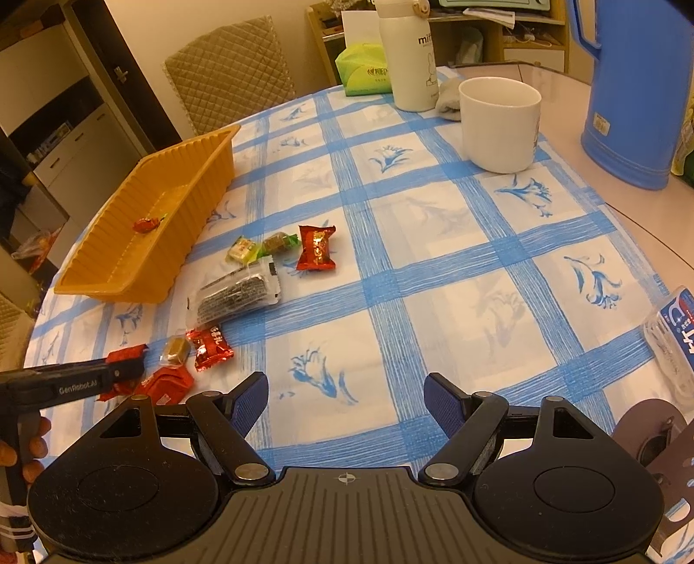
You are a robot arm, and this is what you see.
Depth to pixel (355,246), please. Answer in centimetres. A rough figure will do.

28 centimetres.

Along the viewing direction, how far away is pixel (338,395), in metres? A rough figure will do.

0.21 metres.

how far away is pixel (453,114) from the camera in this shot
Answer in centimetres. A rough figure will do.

36 centimetres.

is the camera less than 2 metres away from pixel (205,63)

Yes.

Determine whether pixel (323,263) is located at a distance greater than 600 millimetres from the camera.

No.

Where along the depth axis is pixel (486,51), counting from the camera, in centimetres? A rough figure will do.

82 centimetres.

